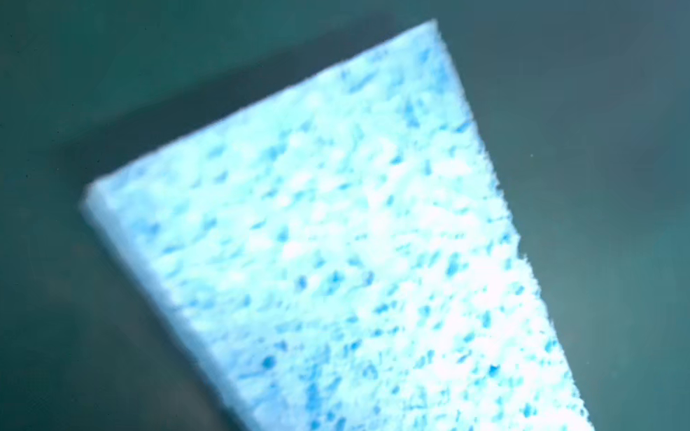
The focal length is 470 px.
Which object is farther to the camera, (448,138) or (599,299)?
(599,299)

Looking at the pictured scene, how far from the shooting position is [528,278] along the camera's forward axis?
0.358 feet

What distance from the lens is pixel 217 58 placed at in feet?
0.331

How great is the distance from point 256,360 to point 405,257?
3.5cm

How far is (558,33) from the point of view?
0.514 ft

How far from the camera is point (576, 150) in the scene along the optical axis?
156mm

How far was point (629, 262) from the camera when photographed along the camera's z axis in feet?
0.545

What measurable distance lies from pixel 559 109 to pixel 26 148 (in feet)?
0.459

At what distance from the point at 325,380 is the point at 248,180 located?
35mm

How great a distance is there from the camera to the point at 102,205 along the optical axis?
0.074 m

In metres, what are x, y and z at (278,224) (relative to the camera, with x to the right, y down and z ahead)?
(-0.011, 0.002, 0.084)

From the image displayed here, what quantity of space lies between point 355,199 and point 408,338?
0.028m

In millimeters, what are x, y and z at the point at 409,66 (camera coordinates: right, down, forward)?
(14, -27, 101)

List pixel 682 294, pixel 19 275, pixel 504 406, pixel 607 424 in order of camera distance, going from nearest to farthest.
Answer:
pixel 19 275 < pixel 504 406 < pixel 607 424 < pixel 682 294

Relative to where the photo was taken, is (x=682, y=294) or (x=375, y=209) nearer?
(x=375, y=209)

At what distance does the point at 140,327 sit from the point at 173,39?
0.049 m

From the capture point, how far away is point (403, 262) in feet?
0.308

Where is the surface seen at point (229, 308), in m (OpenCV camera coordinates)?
(-0.018, 0.015, 0.078)

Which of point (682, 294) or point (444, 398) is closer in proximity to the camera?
point (444, 398)

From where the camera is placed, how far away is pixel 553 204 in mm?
147

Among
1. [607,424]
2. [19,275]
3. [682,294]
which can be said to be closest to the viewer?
[19,275]

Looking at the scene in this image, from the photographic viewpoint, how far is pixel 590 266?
153mm
